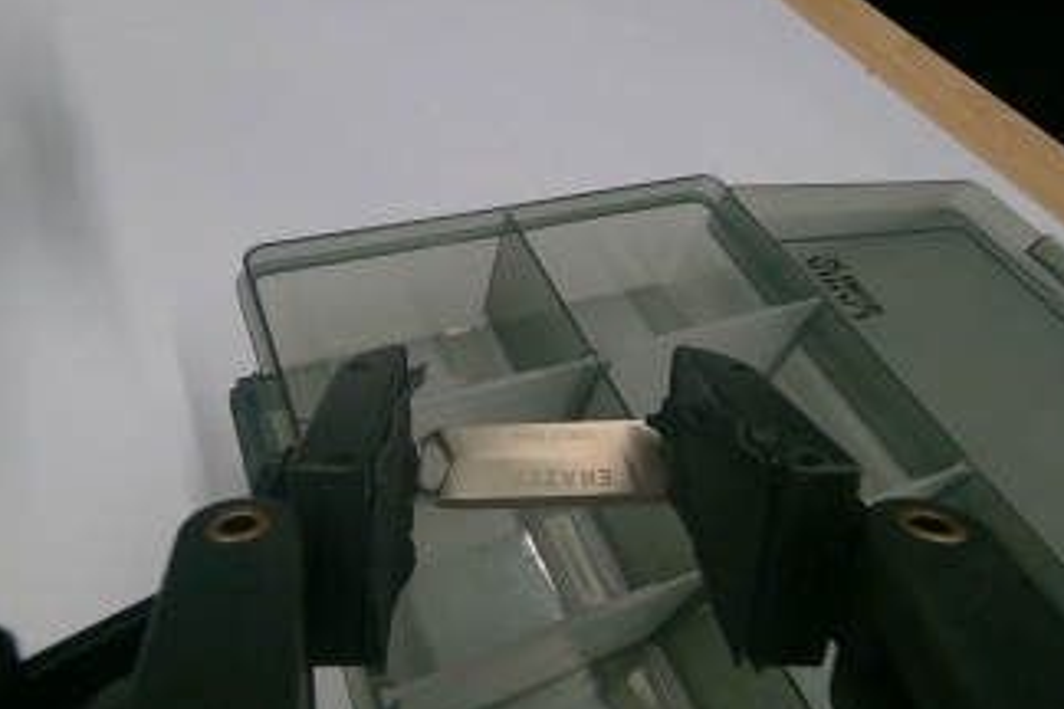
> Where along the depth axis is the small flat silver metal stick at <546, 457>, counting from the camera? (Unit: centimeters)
about 9.2 centimeters
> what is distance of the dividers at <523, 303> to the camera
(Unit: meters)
about 0.178 meters
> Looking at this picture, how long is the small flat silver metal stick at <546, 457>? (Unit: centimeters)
about 2.8 centimeters
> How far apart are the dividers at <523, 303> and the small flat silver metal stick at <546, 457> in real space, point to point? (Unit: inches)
about 3.6 inches
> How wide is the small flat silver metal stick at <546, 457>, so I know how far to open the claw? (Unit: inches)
about 0.4 inches
